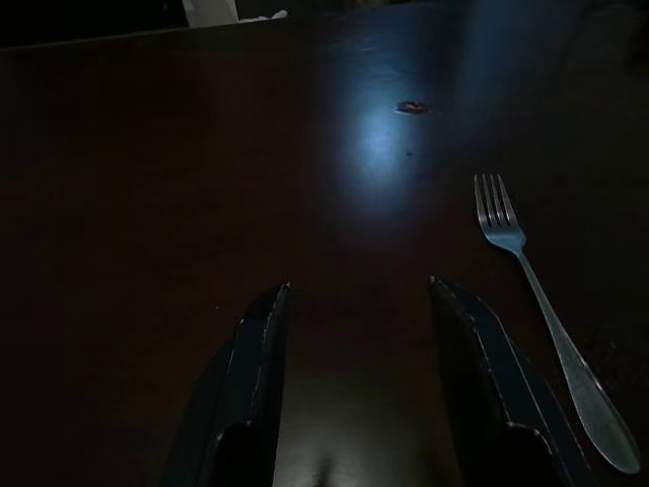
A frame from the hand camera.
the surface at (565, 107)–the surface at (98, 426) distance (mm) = 373
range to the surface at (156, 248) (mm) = 240
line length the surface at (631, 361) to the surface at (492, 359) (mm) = 144
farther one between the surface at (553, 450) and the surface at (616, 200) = surface at (616, 200)
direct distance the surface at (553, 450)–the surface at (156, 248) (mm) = 224
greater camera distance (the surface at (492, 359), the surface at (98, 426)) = surface at (98, 426)
